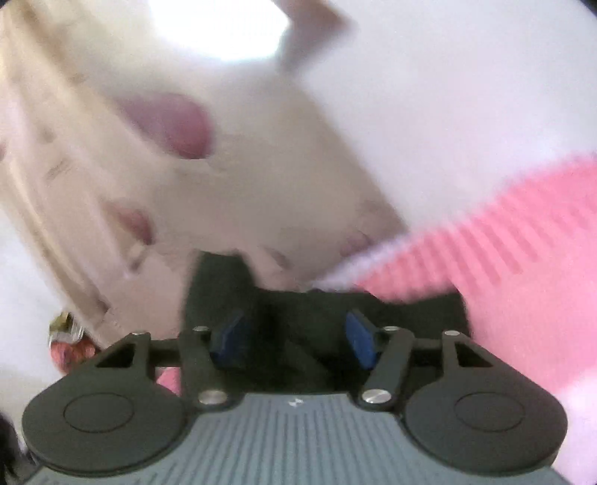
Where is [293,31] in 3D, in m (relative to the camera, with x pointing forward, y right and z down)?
(0.294, -0.002, -0.298)

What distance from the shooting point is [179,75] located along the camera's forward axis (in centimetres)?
34.6

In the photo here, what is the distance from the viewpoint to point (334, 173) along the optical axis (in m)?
0.381

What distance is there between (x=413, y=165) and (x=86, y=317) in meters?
1.403

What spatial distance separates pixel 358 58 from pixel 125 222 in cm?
54.7

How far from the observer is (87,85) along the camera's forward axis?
423mm

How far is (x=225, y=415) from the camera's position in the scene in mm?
51

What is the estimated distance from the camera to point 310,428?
4.8cm

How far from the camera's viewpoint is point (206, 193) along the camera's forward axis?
1.487 ft

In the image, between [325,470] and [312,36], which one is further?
[312,36]

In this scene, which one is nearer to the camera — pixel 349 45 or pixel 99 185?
pixel 349 45

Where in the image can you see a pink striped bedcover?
[522, 231]

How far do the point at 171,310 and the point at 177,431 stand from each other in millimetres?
861

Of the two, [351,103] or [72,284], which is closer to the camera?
[351,103]

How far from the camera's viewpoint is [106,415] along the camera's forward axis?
1.70 inches

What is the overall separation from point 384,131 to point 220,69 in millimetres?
249

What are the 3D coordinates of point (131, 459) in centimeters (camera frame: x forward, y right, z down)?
(3.5, -3.0, 3.8)

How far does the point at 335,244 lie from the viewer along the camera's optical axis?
443 mm
